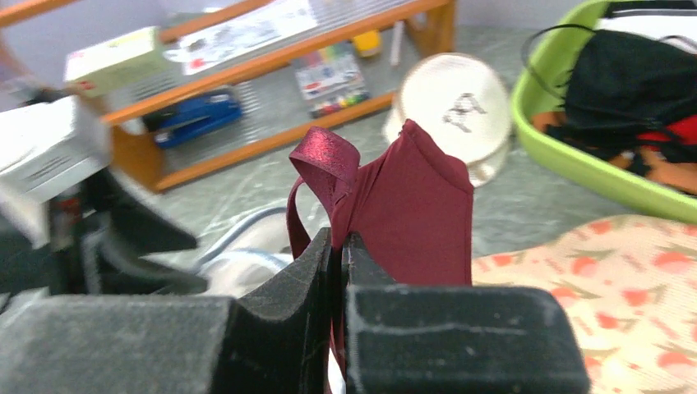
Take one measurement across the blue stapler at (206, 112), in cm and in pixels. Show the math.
True size ≈ 14.2 cm
Edge pixels: (154, 133), (237, 101)
Size in pixels = √((237 - 154)² + (133 - 101)²) = 89 px
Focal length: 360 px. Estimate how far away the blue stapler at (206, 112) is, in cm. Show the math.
Distance = focal length · true size / size in pixels = 360 · 14.2 / 89 = 57.4 cm
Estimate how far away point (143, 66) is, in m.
0.444
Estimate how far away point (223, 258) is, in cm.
32.5
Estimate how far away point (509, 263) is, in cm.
39.2
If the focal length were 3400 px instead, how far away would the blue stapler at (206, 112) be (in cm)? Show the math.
Distance = focal length · true size / size in pixels = 3400 · 14.2 / 89 = 542.5 cm
